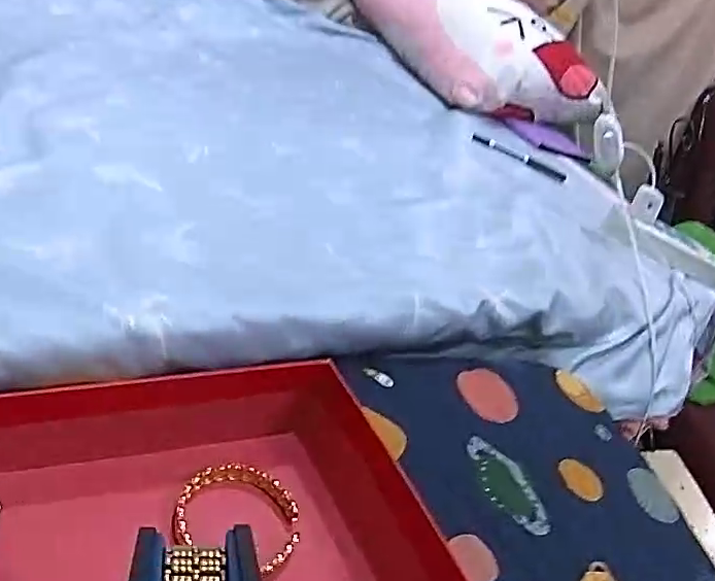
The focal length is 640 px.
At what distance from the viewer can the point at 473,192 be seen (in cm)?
63.4

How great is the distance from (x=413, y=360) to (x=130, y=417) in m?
0.21

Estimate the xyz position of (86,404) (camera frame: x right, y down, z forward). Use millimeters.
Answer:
(-112, 46, 242)

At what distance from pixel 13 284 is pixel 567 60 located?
0.96m

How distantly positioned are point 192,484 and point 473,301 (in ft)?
0.81

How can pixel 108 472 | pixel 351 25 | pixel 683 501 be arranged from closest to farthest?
pixel 108 472, pixel 683 501, pixel 351 25

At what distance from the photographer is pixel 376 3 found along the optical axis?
102.5cm

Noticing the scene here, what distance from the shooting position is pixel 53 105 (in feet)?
1.60

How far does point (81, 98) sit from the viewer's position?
1.706ft

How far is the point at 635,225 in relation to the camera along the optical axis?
2.307ft

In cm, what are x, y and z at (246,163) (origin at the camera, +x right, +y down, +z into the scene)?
(-8.6, -10.3, 50.0)

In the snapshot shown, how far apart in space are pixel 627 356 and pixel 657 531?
0.726 ft

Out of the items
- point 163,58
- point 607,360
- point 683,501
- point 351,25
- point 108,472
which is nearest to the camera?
point 108,472

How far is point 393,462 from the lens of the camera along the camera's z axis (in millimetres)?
263

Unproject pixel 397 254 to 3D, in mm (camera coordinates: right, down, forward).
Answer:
(29, -26, 454)

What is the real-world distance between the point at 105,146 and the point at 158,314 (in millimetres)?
207

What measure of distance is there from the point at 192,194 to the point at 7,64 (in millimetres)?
308

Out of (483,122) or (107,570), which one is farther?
(483,122)

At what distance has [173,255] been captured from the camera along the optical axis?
1.174 feet

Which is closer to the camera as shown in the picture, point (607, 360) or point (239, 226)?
point (239, 226)

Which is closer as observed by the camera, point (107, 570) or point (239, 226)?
point (107, 570)

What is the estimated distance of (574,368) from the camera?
517 millimetres

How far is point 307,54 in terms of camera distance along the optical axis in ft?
2.92
